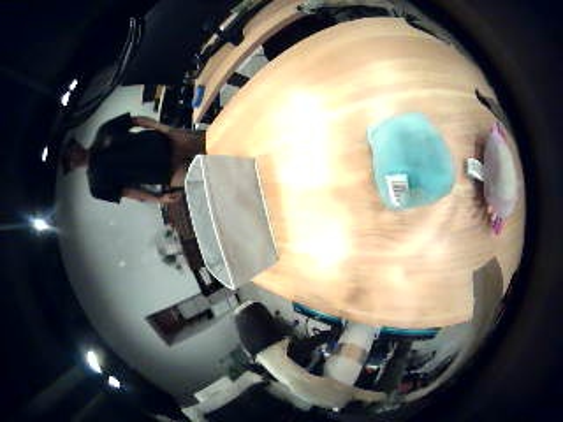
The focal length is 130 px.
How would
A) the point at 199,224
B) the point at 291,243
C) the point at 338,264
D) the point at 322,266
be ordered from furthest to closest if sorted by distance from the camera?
the point at 199,224 → the point at 291,243 → the point at 322,266 → the point at 338,264

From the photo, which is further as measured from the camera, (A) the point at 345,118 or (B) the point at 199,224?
(B) the point at 199,224

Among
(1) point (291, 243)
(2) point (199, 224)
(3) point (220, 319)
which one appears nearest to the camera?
(1) point (291, 243)

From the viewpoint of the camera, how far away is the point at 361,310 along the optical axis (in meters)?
0.234

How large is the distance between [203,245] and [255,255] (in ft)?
0.773

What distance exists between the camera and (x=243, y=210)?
12.64 inches

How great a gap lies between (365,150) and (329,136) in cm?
7.2

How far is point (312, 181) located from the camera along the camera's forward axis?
272mm

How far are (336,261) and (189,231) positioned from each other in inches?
87.12

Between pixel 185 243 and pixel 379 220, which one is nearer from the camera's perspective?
pixel 379 220

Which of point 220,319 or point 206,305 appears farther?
point 220,319

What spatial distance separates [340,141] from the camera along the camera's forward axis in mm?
216

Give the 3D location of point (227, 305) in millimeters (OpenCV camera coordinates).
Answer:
(-1248, 2341, 2595)

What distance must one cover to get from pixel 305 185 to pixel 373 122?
0.599ft

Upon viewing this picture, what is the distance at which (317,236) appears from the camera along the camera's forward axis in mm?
288

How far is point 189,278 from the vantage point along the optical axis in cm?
196.3

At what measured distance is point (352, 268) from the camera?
0.242 metres

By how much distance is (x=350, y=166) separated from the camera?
0.702 feet

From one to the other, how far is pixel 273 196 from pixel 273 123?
0.622ft

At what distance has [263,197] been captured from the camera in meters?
0.374

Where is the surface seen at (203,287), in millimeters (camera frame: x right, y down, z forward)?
(-1438, 1501, 2029)

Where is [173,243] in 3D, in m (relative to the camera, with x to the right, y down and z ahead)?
(-1.841, 0.622, 1.855)

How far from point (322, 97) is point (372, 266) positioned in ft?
1.154
